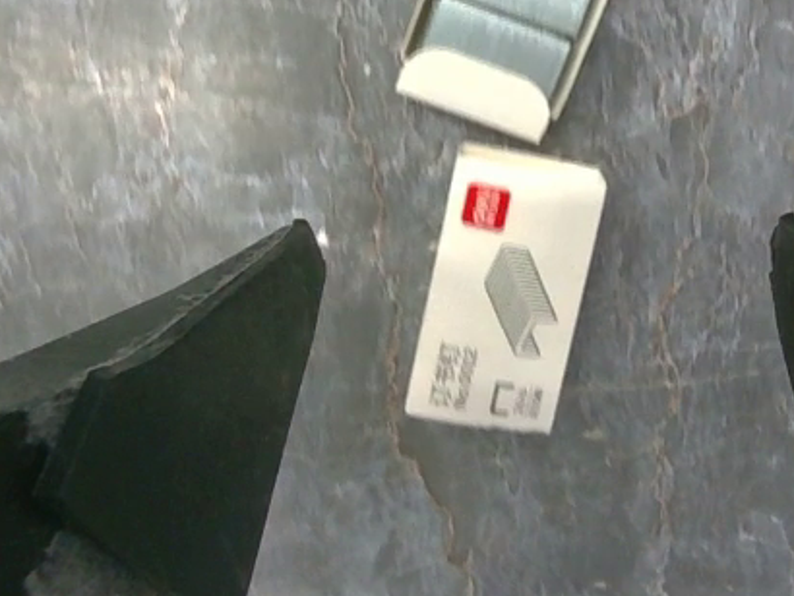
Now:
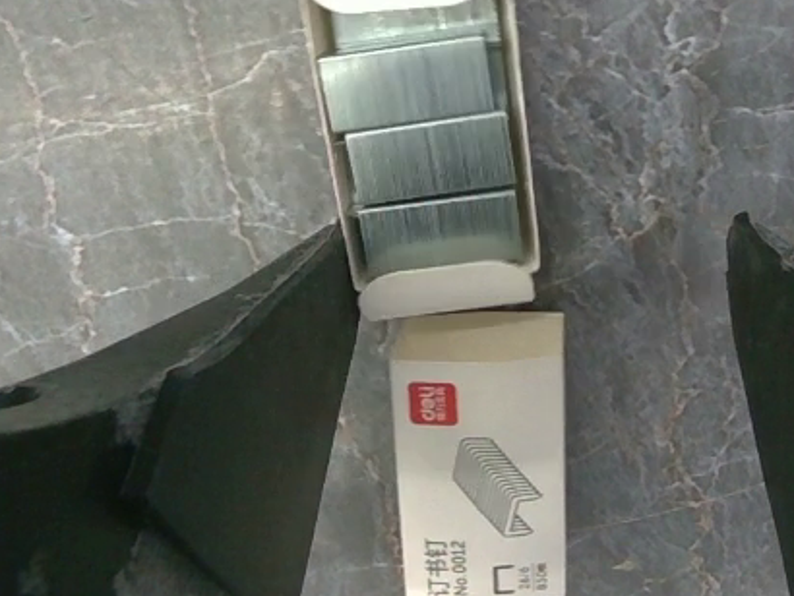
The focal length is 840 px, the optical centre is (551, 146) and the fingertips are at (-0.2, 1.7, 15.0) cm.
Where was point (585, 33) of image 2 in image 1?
out of view
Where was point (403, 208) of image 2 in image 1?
[478, 13]
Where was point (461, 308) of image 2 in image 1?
[493, 125]
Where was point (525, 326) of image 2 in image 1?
[578, 159]
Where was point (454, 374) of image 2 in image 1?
[512, 182]
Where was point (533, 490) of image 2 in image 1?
[551, 313]
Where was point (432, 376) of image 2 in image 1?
[493, 179]
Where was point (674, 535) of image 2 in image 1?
[644, 411]
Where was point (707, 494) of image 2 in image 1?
[682, 376]
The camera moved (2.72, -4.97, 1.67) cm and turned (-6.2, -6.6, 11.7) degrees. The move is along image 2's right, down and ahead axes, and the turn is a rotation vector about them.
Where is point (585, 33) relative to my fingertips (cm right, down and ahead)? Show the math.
Match in image 1: out of view, so can't triangulate
Depth by eye ≈ 14.6 cm
Right of the camera = (x − centre x) × depth ÷ focal length = (585 − 551) × 14.6 ÷ 840 = 0.6 cm
Down from the camera = (y − centre y) × depth ÷ focal length = (33 − 146) × 14.6 ÷ 840 = -2.0 cm
From the fingertips = (right, down, depth) − fingertips = (0.6, -2.0, 14.6) − (-0.2, 1.7, 15.0) = (0.8, -3.7, -0.4) cm
Would the fingertips close on that exact spot? no
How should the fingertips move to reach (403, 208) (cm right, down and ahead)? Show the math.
Match in image 1: (478, 13)
Lens distortion: small
With the camera's turn undone = (478, 13) rotated by (6.2, 6.6, -11.7) degrees = (539, -73)
Parallax in y = -73 − 208 = -281 px
Pixels from centre = -73 − 146 = -219 px
Depth = (focal length × move down − pixels from centre × move ahead) ÷ parallax = (840 × (-4.97) − (-219) × 1.67) ÷ (-281) = (-4174.8 − (-365.73)) ÷ (-281) = -3809.07 ÷ (-281) = 13.6 cm
Right of the camera = (x − centre x) × depth ÷ focal length = (403 − 551) × 13.6 ÷ 840 = -2.4 cm
Down from the camera = (y − centre y) × depth ÷ focal length = (208 − 146) × 13.6 ÷ 840 = 1.0 cm
From the fingertips = (right, down, depth) − fingertips = (-2.4, 1.0, 13.6) − (-0.2, 1.7, 15.0) = (-2.2, -0.7, -1.4) cm
Would the fingertips close on that exact spot? maybe
